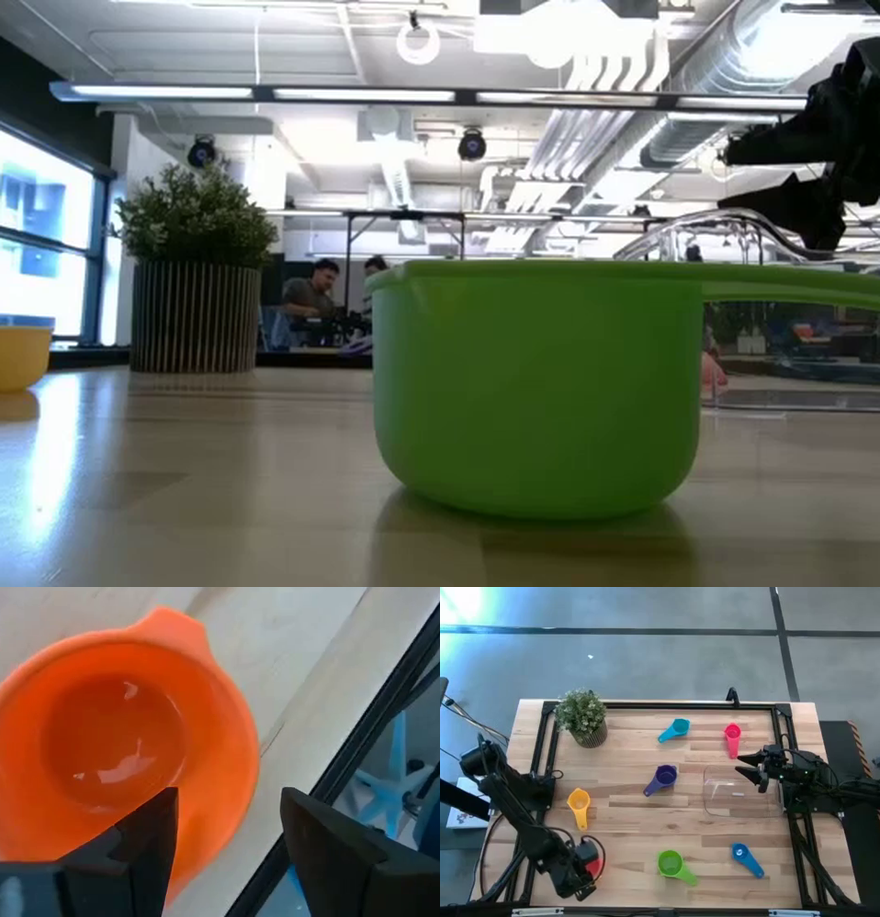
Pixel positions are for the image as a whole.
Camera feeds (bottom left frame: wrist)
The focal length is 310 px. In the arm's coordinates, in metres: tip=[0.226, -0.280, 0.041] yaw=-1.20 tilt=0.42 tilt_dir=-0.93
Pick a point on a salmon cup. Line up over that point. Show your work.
Salmon cup: pixel (114, 756)
Going straight down, the gripper lands at: (230, 800)
Error right in the image ≈ -0.035 m
Error up in the image ≈ 0.009 m
Image right, in the arm's axes = (cos(yaw), sin(yaw)) = (cos(-1.20), sin(-1.20)) = (0.362, -0.932)
Image up, in the arm's axes = (-sin(yaw), cos(yaw)) = (0.932, 0.362)
Move = error right * image right + error up * image up = -0.035 * (0.362, -0.932) + 0.009 * (0.932, 0.362) = (-0.004, 0.036) m
New position = tip + move = (0.226, -0.280) + (-0.004, 0.036) = (0.222, -0.244) m
Length of the move = sqrt((-0.004)^2 + 0.036^2) = 0.036 m
Lined up already (within 0.02 m)? 0.036 >= 0.02, so no
